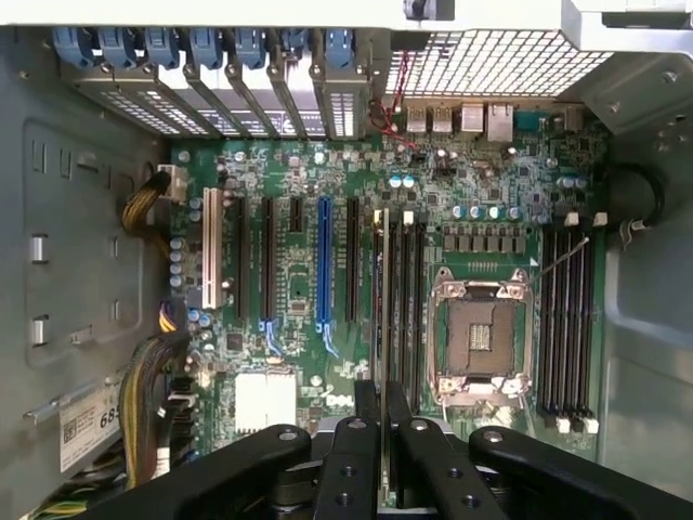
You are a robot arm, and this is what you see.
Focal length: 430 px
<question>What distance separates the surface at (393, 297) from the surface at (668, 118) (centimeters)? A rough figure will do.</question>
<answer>approximately 19cm</answer>
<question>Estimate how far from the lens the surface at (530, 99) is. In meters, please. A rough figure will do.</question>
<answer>approximately 0.27m</answer>
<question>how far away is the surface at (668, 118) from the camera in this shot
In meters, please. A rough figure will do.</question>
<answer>approximately 0.22m</answer>
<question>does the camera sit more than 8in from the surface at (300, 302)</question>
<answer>yep</answer>
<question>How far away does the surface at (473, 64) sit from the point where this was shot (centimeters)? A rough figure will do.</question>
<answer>approximately 22cm</answer>
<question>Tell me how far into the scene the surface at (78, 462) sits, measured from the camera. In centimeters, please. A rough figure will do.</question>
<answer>approximately 23cm</answer>
